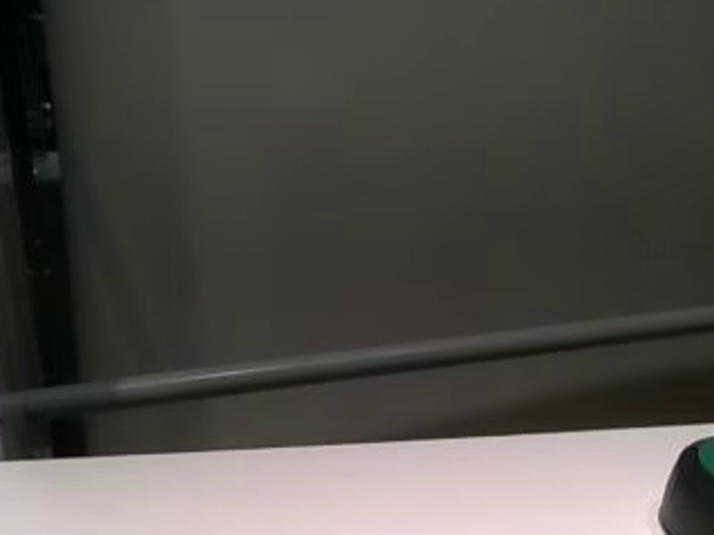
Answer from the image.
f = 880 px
[request] Between the spot at pixel (10, 247) and the spot at pixel (522, 70), which is at greater depth?
[reply] spot at pixel (522, 70)
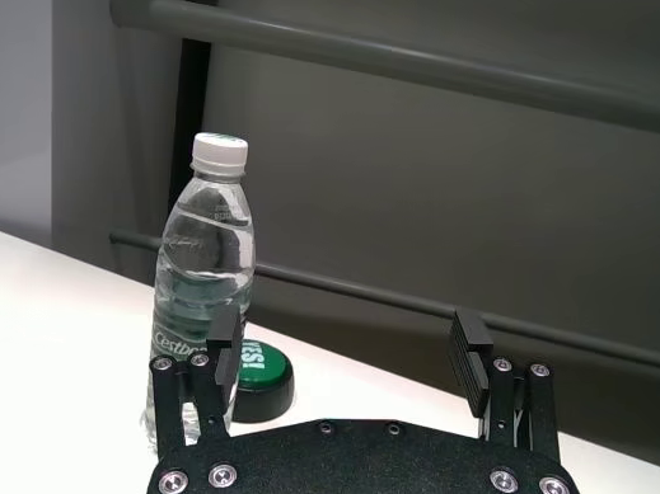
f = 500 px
[request] Between the spot at pixel (101, 338) and the spot at pixel (561, 356), which is at greater depth?
[reply] spot at pixel (561, 356)
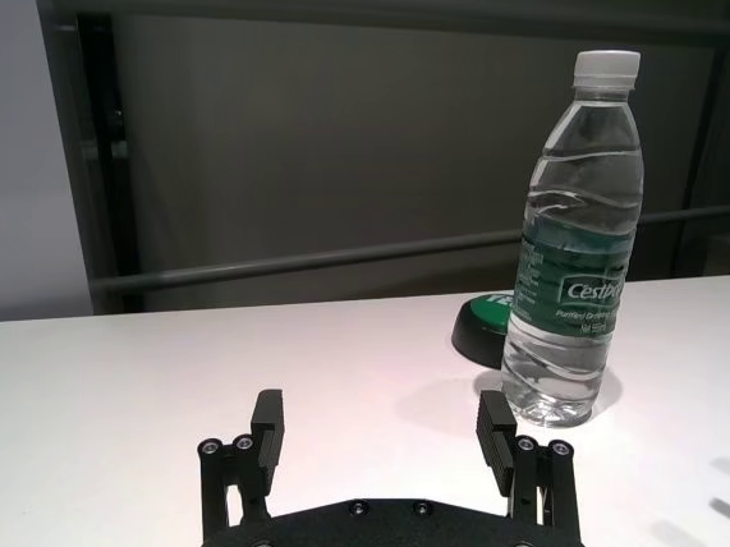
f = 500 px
[request] Between the spot at pixel (31, 372) and the spot at pixel (578, 147), which is at greater depth?
[reply] spot at pixel (31, 372)
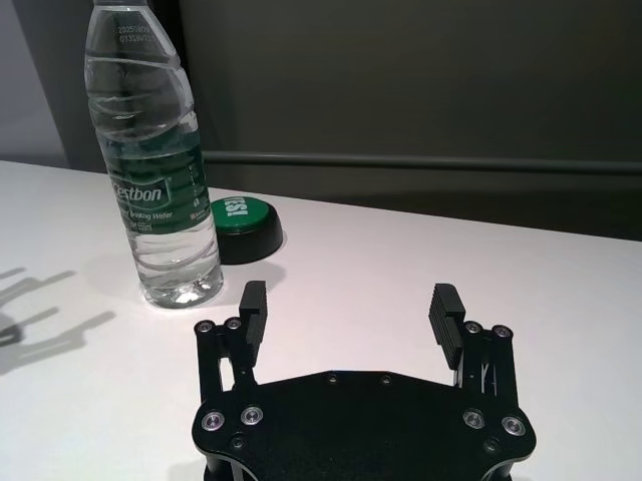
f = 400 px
[request] Between the spot at pixel (609, 447) and the spot at pixel (568, 131), which is at greater depth?
[reply] spot at pixel (568, 131)
